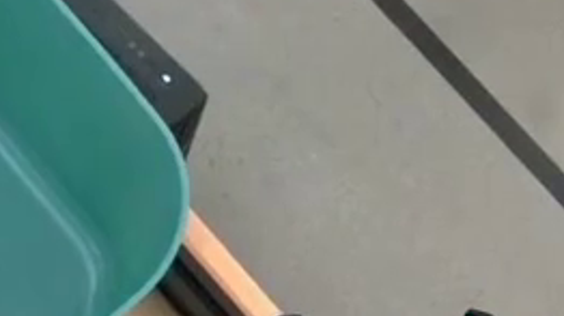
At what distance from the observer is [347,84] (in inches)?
59.34

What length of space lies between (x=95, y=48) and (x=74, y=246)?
0.123 metres

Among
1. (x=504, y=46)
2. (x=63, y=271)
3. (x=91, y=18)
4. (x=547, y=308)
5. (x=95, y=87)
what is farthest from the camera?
(x=504, y=46)

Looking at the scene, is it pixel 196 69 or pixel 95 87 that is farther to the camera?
pixel 196 69

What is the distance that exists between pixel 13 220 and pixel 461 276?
1.172 m

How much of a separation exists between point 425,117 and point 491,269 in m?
0.362

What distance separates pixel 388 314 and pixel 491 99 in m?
0.598

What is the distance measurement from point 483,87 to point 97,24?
1.034m

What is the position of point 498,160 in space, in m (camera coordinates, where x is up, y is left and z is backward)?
(-0.006, -0.484, -1.538)

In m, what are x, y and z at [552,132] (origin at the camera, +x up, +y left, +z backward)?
(0.060, -0.638, -1.619)

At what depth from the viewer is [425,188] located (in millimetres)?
1450

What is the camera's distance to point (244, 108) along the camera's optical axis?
1.413 m

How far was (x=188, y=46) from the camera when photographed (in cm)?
143.7

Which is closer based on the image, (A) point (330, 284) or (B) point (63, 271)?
(B) point (63, 271)

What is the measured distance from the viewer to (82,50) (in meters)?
0.268

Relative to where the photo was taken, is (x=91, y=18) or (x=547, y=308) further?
(x=547, y=308)

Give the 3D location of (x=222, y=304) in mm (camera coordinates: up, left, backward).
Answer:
(-73, 29, -342)

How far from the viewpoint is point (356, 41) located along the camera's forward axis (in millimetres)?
1563

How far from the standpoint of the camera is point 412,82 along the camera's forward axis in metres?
1.560

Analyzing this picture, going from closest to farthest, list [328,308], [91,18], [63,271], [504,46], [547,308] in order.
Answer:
[63,271], [91,18], [328,308], [547,308], [504,46]

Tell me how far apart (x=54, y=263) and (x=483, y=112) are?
1377 mm

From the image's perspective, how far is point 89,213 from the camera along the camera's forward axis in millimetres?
342

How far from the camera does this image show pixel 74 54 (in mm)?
273
